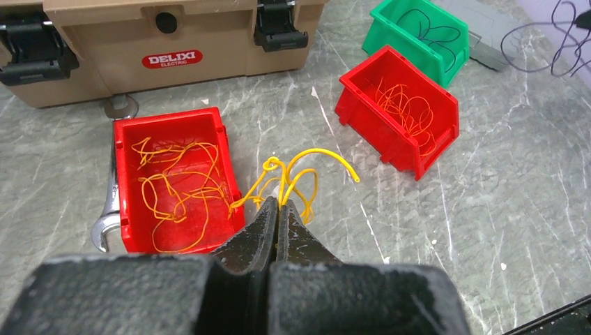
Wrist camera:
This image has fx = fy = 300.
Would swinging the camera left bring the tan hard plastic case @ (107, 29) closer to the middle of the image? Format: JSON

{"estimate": "yes"}

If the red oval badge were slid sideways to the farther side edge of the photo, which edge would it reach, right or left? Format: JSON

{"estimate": "right"}

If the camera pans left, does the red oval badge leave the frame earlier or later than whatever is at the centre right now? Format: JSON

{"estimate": "later"}

